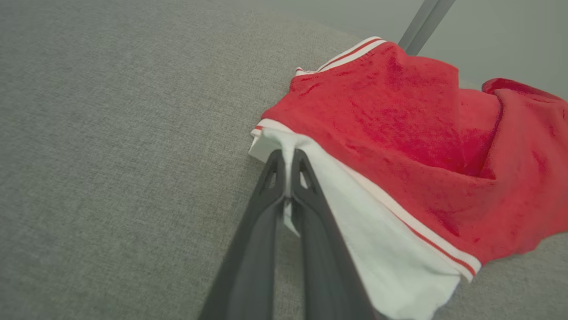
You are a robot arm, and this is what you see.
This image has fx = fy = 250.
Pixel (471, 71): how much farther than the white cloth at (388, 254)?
57.1cm.

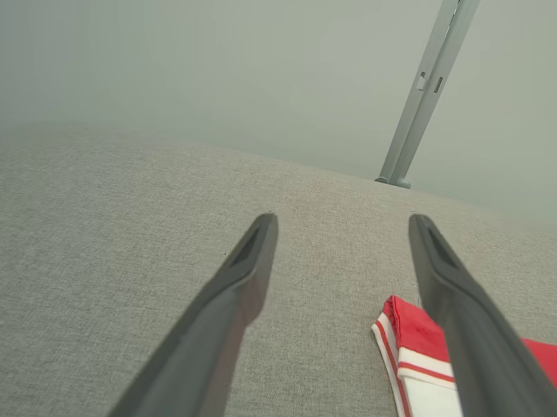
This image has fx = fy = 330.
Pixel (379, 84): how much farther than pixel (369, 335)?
45.5cm.

